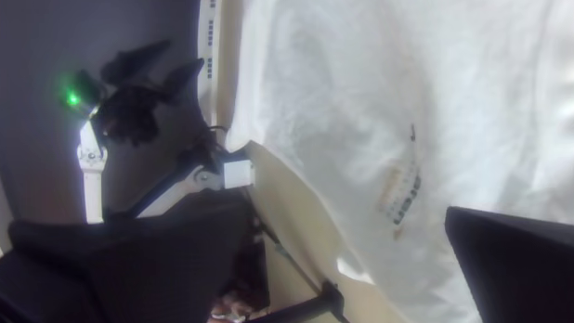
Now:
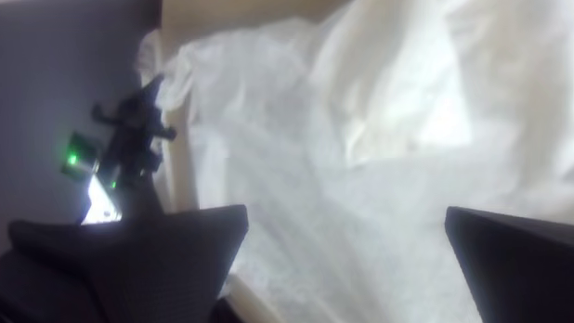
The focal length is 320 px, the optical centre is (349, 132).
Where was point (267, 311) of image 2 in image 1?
[288, 181]
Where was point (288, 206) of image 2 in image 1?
[329, 5]
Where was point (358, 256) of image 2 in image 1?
[393, 15]
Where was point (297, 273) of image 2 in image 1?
[327, 84]
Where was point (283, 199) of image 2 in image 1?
out of view
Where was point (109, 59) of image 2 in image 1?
out of view
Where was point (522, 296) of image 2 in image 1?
on the gripper
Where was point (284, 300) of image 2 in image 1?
[307, 134]
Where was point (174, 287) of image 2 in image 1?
on the gripper
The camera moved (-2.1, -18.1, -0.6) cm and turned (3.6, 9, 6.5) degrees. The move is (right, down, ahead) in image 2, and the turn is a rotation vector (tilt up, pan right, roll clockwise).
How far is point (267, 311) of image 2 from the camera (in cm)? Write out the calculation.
In image 1: (288, 181)
Lens distortion: too large to triangulate
Depth ≈ 46.5 cm
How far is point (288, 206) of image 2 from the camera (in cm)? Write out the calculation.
In image 1: (329, 5)
Lens distortion: too large to triangulate
Depth ≈ 31.6 cm
